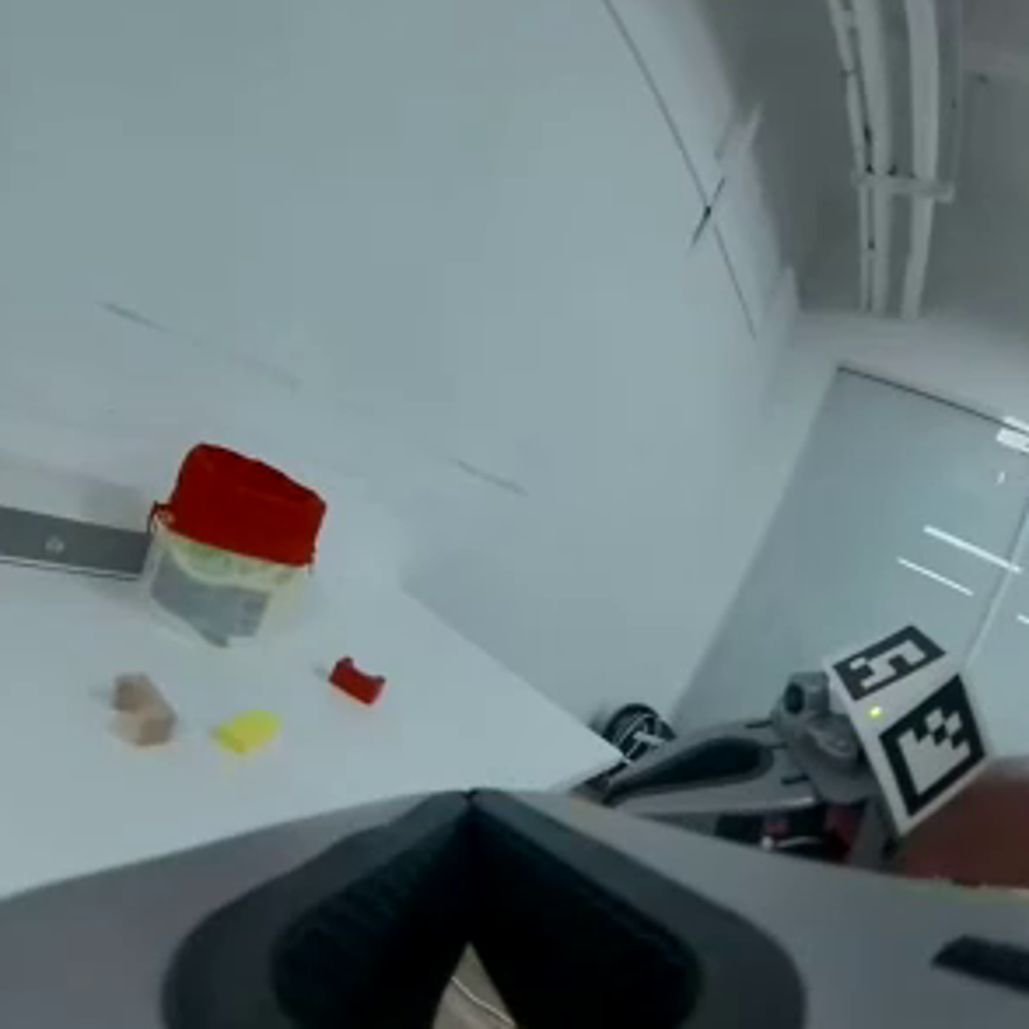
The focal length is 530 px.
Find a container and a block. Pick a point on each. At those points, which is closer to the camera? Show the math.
Container: at (236, 526), depth ≈ 53.1 cm
Block: at (243, 733), depth ≈ 43.2 cm
Comparison: 43.2 < 53.1
Answer: block
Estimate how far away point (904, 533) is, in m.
1.992
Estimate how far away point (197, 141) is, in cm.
53.5
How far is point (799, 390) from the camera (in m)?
2.308
